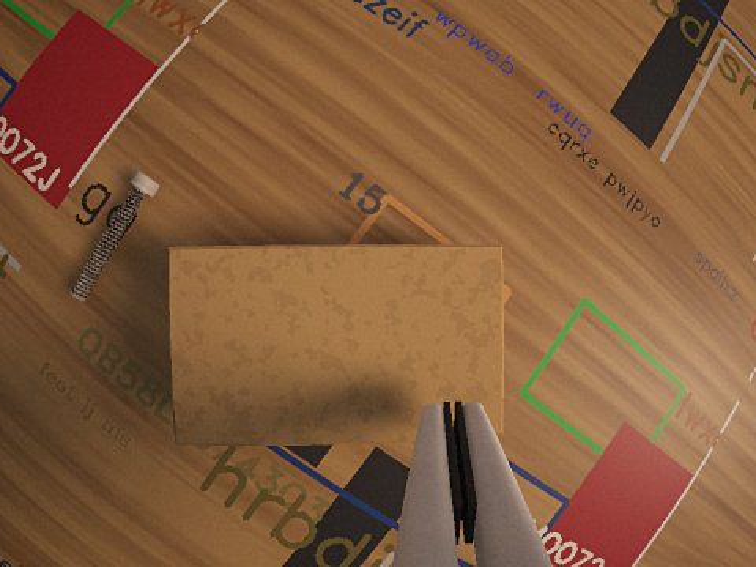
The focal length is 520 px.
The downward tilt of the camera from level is 84°.
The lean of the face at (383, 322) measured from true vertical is 90°.
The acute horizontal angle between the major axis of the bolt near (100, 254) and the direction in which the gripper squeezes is 57°.
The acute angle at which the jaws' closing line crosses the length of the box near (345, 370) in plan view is 0°.
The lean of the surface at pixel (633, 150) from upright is 90°.
